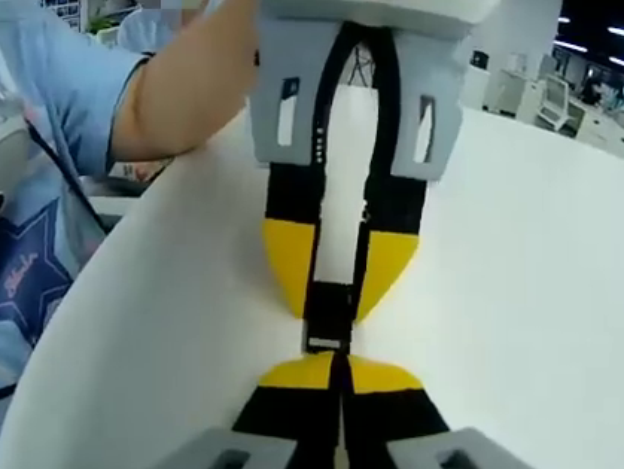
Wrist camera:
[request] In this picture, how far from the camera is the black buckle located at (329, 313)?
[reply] 14.9 cm
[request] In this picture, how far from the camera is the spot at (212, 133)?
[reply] 26.5 cm
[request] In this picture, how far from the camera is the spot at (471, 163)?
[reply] 33.0 cm
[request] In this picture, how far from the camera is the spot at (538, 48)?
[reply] 266.9 cm
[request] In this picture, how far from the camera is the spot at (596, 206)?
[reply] 30.1 cm
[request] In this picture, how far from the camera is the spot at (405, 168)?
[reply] 11.4 cm
